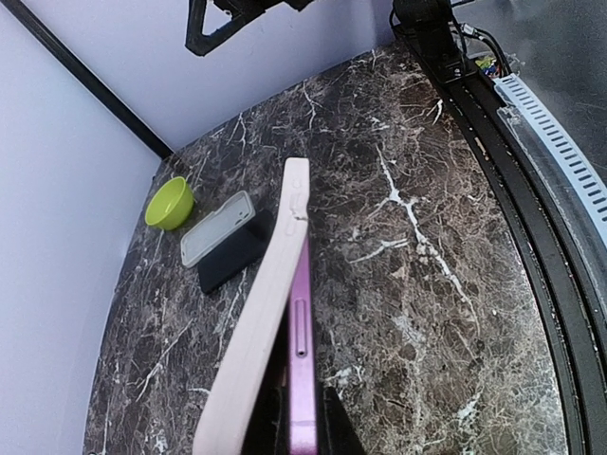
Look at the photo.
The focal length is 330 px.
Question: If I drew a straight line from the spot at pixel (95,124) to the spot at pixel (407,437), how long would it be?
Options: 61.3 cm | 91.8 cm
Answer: 91.8 cm

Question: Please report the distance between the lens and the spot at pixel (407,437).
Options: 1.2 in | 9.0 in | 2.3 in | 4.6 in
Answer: 9.0 in

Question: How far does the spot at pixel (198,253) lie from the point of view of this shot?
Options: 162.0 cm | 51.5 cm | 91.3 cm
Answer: 51.5 cm

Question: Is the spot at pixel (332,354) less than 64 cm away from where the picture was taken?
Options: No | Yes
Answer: Yes

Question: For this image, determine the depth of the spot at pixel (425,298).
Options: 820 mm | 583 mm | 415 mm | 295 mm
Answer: 295 mm

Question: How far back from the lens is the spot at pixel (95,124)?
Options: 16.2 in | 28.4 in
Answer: 28.4 in

